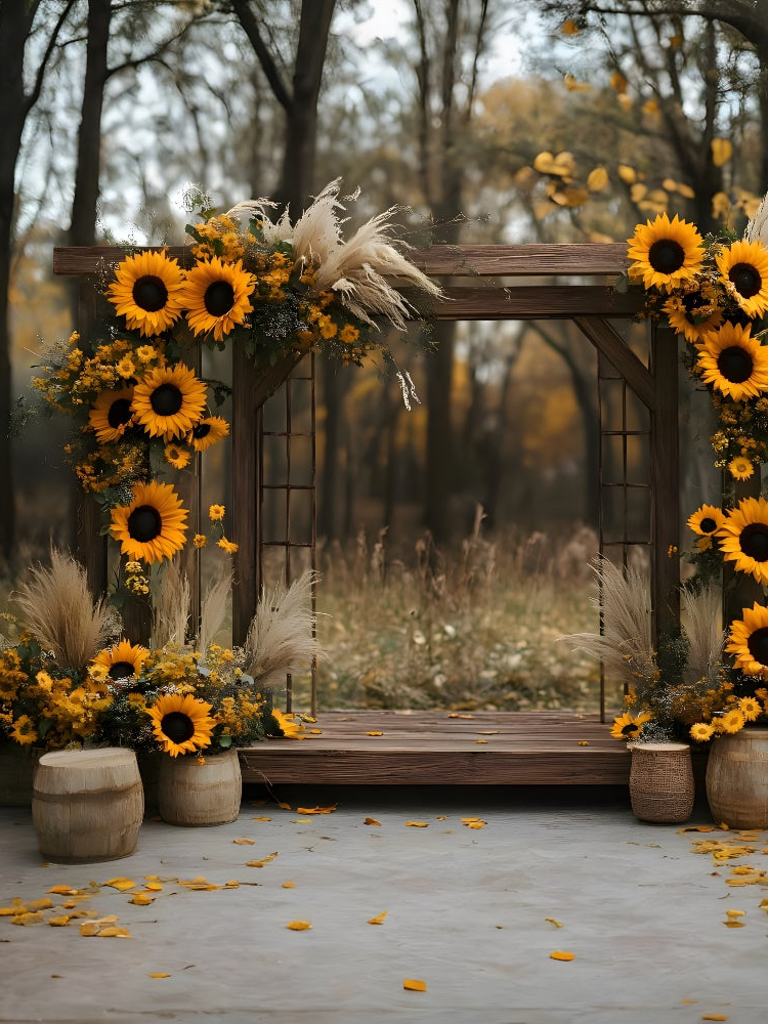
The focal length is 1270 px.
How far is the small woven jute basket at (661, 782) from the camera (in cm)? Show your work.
Opposite edges: (661, 742), (661, 824)
Actual size ≈ 34.3 cm
Apparent size = 824 − 742 = 82 px
Depth = focal length × actual size ÷ apparent size = 1270 × 34.3 ÷ 82 = 531.2 cm
